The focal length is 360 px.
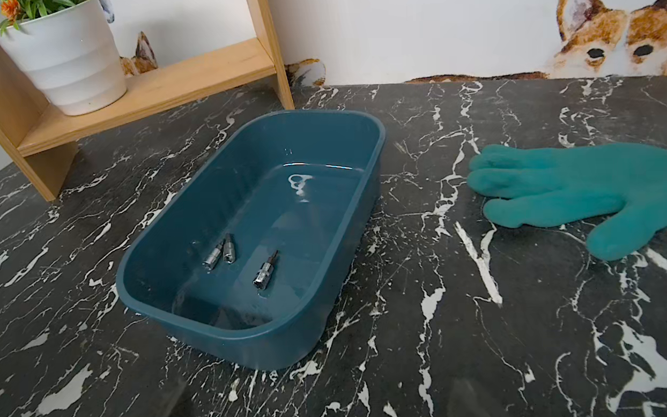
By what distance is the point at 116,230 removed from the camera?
414mm

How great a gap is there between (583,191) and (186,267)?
34.6 cm

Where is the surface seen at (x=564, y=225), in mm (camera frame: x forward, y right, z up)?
(305, 190, -13)

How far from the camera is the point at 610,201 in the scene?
0.968 ft

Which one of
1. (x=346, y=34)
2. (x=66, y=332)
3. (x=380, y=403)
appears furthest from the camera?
(x=346, y=34)

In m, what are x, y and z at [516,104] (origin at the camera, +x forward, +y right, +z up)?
(0.446, 0.224, 0.121)

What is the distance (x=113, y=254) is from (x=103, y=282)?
38mm

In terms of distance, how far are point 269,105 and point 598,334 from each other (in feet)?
1.61

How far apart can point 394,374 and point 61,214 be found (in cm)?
46.3

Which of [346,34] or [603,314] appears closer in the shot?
[603,314]

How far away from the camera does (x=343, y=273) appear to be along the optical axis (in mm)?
282

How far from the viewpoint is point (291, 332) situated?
227 mm

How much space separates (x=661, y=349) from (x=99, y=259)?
47.9 centimetres

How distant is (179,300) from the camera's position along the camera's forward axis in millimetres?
312

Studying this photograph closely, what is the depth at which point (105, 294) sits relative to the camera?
34.5 cm

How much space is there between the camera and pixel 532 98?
1.475 feet

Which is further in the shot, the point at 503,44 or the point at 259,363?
the point at 503,44

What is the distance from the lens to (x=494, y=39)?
0.50 metres

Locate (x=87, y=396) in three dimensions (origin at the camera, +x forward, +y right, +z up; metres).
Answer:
(0.274, -0.188, -0.133)

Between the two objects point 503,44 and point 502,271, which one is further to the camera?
point 503,44

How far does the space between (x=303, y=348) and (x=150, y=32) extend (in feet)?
2.29

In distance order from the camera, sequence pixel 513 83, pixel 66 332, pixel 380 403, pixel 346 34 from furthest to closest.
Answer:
1. pixel 346 34
2. pixel 513 83
3. pixel 66 332
4. pixel 380 403

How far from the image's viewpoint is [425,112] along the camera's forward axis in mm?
470
